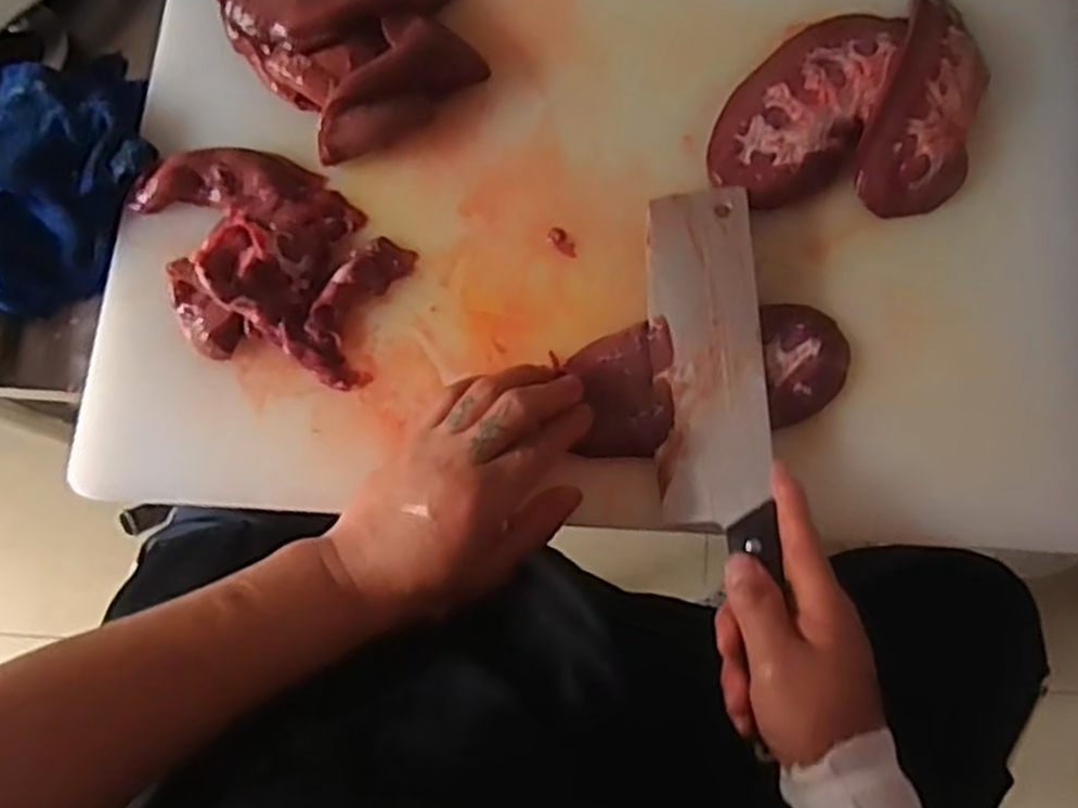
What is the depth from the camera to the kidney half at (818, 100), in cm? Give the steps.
Edge pixels: (869, 13), (752, 209)
Physical size across the line of sight ≈ 14.4 cm
Apparent size = √((869 − 752)² + (209 − 13)²) = 228 px
Focal length ≈ 820 px
Distance = focal length × physical size / apparent size = 820 × 14.4 / 228 = 51.8 cm
